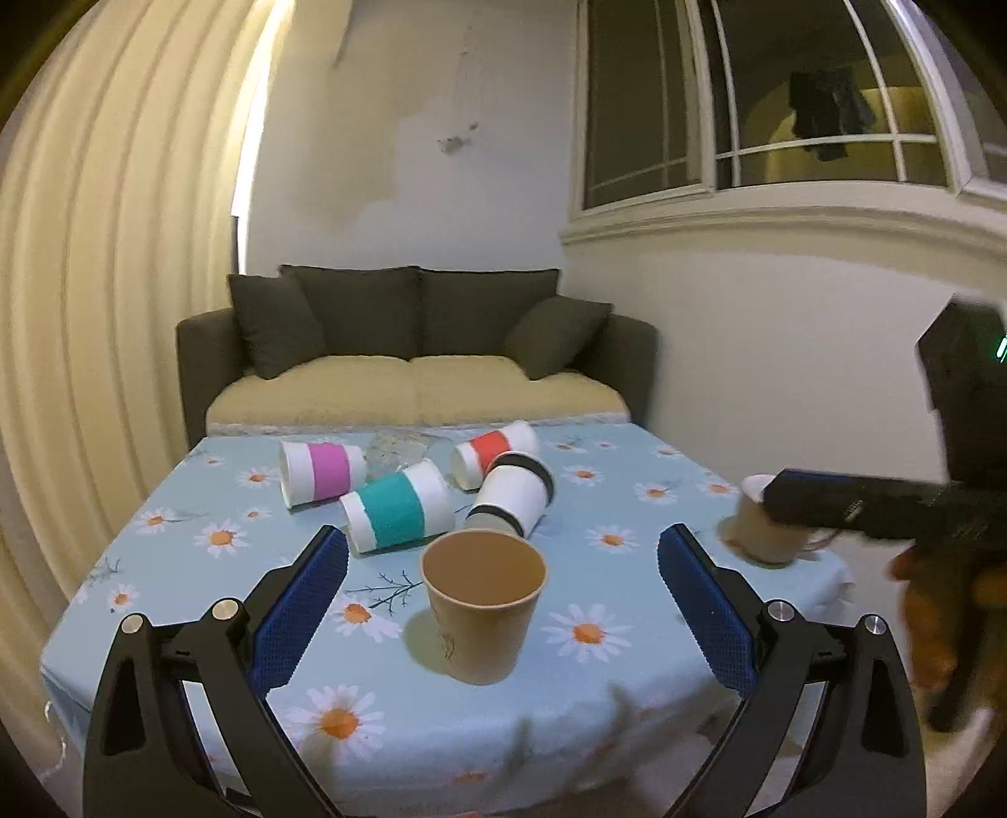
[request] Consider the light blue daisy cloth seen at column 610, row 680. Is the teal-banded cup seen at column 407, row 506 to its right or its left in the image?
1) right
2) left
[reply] 2)
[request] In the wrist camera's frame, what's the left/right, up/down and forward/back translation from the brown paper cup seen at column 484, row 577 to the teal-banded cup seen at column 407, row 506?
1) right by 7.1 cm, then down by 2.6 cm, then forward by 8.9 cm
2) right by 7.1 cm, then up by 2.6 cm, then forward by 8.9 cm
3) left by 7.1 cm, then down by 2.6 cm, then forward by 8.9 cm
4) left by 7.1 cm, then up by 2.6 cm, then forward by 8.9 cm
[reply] 4)
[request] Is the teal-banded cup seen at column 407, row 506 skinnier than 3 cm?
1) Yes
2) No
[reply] 2)
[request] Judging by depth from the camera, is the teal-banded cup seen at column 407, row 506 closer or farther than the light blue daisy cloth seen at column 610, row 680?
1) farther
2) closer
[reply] 1)
